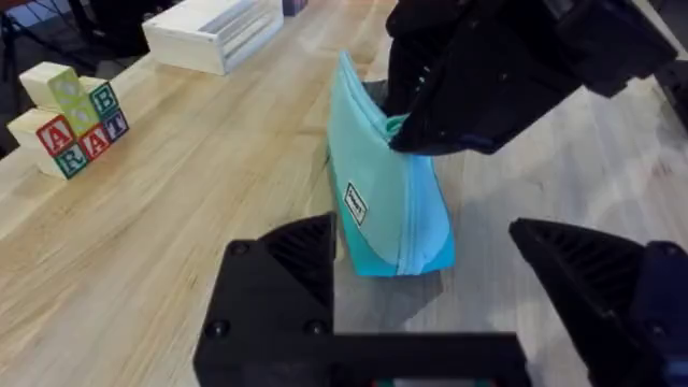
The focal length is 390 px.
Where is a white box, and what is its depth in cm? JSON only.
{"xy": [204, 36], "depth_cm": 48.8}
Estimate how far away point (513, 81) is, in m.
0.155
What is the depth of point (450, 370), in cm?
10.1
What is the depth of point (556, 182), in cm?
38.4
